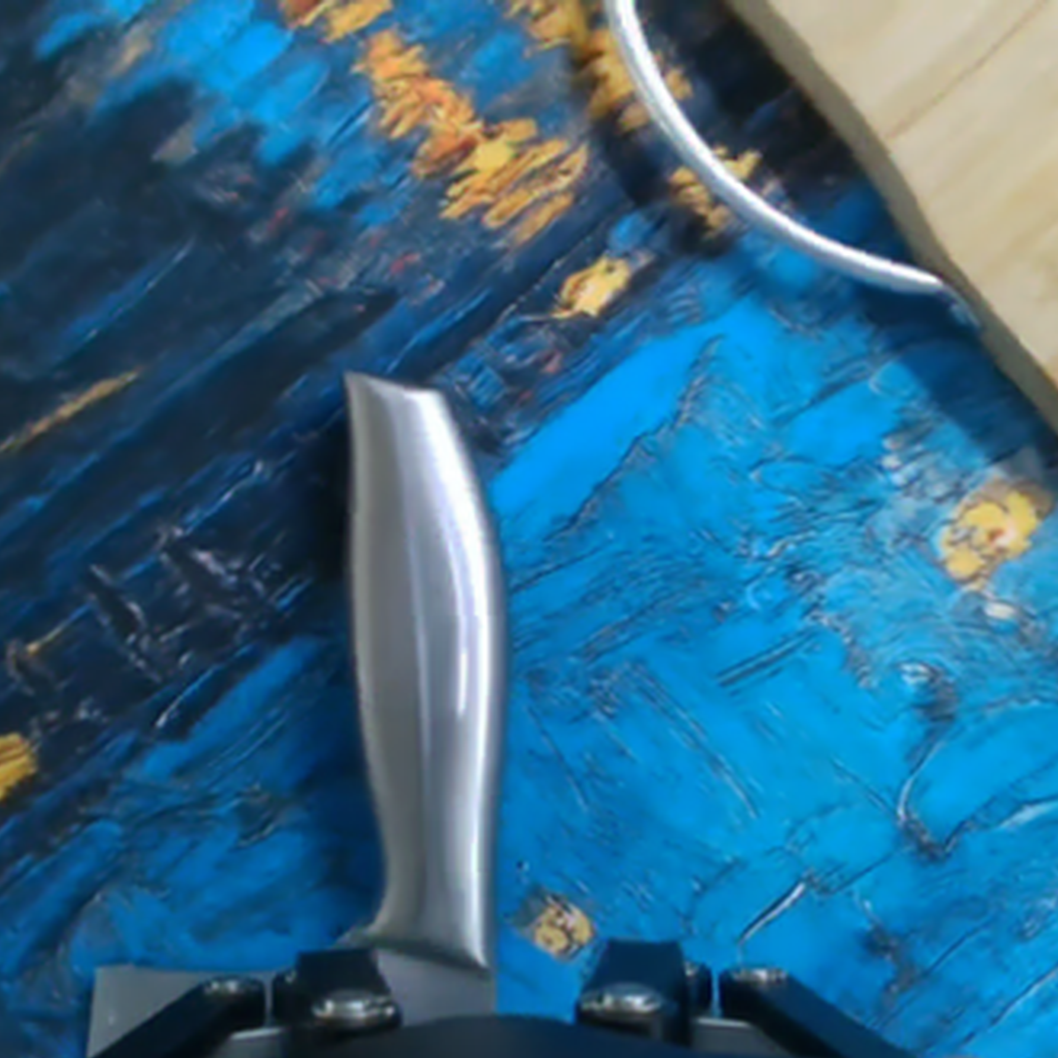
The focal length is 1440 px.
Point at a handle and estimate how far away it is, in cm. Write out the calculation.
Pixel: (428, 658)
Edge pixels: (426, 389), (426, 953)
Apparent span = 953 - 389 = 564 px
Actual span ≈ 11.1 cm
Distance = focal length · actual span / apparent span = 1440 · 11.1 / 564 = 28.3 cm
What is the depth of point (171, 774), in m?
0.297
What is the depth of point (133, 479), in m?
0.297
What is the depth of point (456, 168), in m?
0.303
